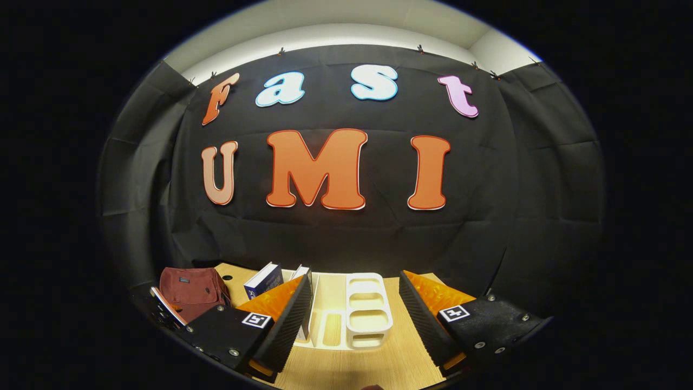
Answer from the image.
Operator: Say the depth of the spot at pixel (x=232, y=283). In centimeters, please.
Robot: 55.9
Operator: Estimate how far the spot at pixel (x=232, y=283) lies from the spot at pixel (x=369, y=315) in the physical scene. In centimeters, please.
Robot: 63.6
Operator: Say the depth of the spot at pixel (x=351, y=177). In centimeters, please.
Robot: 58.8
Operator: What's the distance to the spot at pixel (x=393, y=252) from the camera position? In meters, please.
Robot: 0.665
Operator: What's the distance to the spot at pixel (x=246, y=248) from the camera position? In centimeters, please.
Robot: 67.9
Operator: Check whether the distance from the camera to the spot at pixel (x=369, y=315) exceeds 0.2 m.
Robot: Yes.
